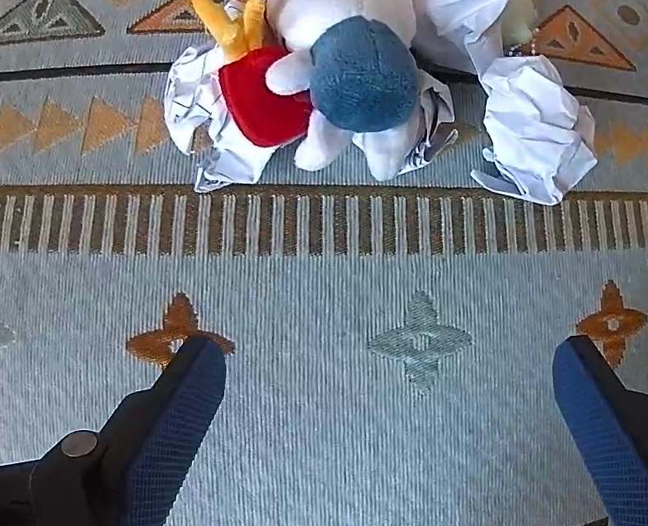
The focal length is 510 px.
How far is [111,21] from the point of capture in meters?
0.222

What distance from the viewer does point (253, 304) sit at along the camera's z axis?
0.209 metres

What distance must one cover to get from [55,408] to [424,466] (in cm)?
16.0

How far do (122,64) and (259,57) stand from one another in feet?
0.329

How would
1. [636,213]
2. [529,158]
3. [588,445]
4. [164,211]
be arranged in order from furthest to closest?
[636,213] > [164,211] > [529,158] > [588,445]

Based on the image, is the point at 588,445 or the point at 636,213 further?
the point at 636,213

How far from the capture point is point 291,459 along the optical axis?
200mm

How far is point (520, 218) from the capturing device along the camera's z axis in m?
0.225

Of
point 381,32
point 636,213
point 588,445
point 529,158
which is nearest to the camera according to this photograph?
point 588,445

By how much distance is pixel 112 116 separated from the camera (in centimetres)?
21.5

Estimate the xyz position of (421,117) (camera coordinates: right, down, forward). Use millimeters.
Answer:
(38, -57, 190)

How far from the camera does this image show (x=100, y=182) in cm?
21.0

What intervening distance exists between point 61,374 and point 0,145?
0.112m

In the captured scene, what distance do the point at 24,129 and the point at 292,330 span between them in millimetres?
159

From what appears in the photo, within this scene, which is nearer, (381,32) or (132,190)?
(381,32)

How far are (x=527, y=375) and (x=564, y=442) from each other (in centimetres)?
4.0

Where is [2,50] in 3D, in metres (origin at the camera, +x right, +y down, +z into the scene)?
(-0.175, -0.104, 0.214)

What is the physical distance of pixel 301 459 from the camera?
0.656 feet

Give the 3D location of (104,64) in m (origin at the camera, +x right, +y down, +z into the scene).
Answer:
(-0.109, -0.092, 0.218)

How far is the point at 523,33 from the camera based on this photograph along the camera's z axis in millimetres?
210

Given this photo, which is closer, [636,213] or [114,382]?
[114,382]

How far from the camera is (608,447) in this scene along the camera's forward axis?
0.265ft

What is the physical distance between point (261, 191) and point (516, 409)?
0.149 metres
